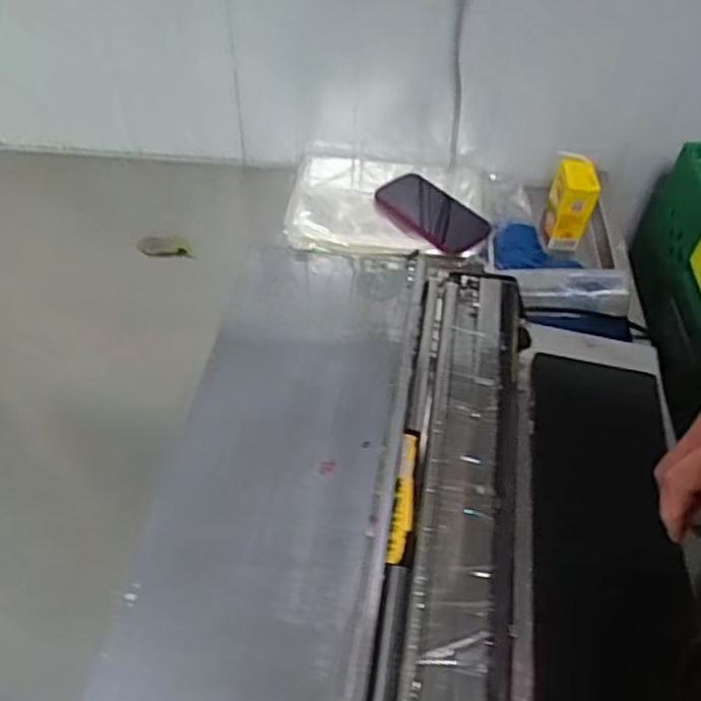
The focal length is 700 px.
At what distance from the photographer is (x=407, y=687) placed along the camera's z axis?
45.7cm

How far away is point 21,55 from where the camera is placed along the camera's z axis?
40.32 inches

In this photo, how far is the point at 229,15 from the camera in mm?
931

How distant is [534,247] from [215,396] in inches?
19.87

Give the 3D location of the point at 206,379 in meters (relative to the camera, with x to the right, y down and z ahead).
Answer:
(-0.127, 0.026, 0.619)

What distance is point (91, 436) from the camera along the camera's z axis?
1.16 metres

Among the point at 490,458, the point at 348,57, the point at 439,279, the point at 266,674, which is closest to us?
the point at 266,674

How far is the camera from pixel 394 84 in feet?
3.32

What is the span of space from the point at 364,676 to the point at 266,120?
0.85 meters

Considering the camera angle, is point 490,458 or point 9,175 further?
point 9,175

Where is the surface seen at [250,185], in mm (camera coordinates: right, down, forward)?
(-156, -257, 1088)

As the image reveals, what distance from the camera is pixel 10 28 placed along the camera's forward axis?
0.99m

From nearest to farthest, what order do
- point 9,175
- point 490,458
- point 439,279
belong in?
point 490,458 → point 439,279 → point 9,175

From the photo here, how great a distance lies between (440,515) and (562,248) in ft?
1.79

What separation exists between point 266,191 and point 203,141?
0.14 metres

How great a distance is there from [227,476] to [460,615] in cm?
20.5

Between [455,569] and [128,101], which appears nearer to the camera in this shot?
[455,569]

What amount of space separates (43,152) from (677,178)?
896 millimetres

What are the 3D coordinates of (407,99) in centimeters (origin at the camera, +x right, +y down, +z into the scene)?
(8.5, -37.1, 103.2)

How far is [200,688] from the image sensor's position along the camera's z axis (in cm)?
45.9

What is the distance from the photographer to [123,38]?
0.99 m

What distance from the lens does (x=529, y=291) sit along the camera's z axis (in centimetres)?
84.4

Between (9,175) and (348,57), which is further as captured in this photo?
(9,175)
